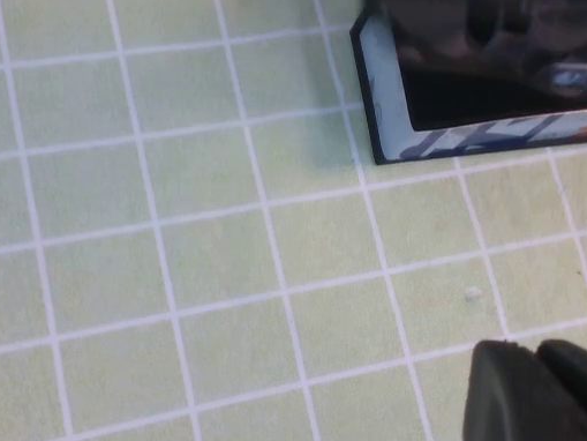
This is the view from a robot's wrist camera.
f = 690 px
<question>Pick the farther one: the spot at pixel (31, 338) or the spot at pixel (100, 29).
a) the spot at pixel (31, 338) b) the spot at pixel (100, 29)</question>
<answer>b) the spot at pixel (100, 29)</answer>
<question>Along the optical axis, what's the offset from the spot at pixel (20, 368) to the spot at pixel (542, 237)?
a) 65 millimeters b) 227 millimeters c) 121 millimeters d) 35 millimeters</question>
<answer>a) 65 millimeters</answer>
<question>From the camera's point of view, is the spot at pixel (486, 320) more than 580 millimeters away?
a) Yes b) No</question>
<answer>b) No</answer>
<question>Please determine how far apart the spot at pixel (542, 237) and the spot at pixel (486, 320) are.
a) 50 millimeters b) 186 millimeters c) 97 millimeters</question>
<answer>a) 50 millimeters</answer>
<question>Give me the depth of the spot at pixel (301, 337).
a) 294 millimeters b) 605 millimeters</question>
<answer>a) 294 millimeters</answer>
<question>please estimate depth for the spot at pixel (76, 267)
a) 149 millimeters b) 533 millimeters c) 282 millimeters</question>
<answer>c) 282 millimeters</answer>
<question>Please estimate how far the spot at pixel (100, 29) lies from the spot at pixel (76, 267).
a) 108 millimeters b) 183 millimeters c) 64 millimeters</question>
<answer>a) 108 millimeters</answer>
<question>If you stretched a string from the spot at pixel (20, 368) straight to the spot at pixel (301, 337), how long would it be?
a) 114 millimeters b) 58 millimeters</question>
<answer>a) 114 millimeters</answer>
